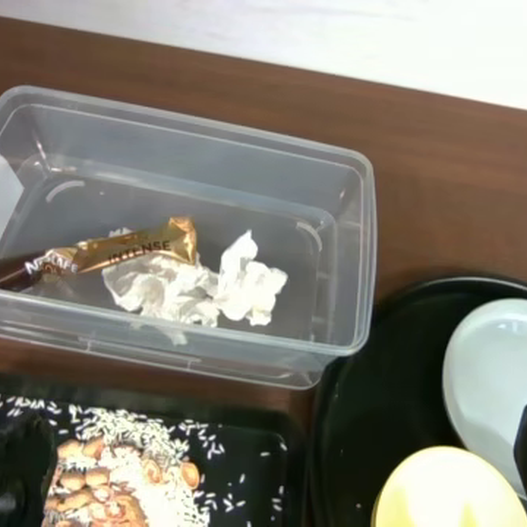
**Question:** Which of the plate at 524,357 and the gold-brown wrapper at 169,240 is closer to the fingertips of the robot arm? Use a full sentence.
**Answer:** Of the two candidates, the plate at 524,357 and the gold-brown wrapper, the one nearest the TCP is the gold-brown wrapper.

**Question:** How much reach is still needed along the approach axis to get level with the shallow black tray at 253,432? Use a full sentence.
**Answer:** Moving straight along its axis, the tool tip reaches the level of the shallow black tray at 253,432 after 222 mm.

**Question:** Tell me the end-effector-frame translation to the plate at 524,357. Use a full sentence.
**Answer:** The fingertips will meet the plate at 524,357 after a gripper-frame move of 231 mm to the right, 214 mm down and 306 mm forward.

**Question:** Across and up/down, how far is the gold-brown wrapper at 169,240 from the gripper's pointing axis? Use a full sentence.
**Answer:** The in-plane displacement from the gripper axis to the gold-brown wrapper at 169,240 amounts to 102 mm to the left and 88 mm down.

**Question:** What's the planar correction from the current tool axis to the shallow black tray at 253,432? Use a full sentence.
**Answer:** To line the gripper up with the shallow black tray at 253,432 in its own frame, it should move 29 mm to the left and 226 mm down.

